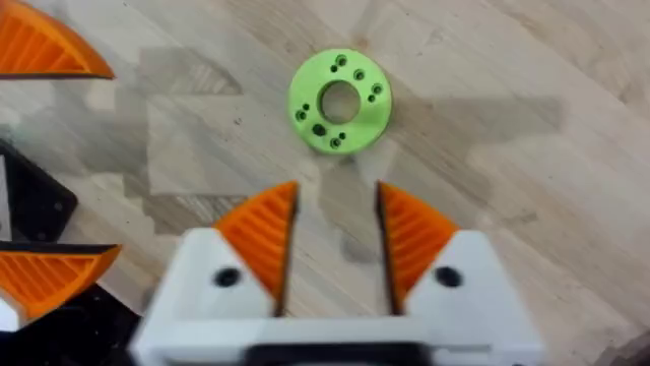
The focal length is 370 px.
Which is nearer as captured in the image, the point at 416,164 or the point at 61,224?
the point at 416,164

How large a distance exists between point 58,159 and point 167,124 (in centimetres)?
12.9

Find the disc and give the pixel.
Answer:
[340,100]

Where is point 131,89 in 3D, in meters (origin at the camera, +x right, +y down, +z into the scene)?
(-0.192, -0.085, 0.360)

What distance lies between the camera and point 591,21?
0.973 feet

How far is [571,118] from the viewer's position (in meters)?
0.310

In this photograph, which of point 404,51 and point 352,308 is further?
point 352,308

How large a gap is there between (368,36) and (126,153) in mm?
261

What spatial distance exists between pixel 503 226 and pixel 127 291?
0.387m

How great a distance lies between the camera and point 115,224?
38.7cm

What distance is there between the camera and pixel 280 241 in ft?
0.530

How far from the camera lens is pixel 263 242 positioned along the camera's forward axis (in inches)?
6.30

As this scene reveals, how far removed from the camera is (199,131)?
0.357m

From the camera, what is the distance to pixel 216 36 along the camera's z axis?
0.339 m

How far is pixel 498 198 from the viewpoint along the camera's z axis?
0.328 metres

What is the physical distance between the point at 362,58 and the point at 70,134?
0.996 feet

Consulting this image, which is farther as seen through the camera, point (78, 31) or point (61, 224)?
point (61, 224)

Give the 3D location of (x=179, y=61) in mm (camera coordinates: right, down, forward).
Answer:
(-141, -109, 348)
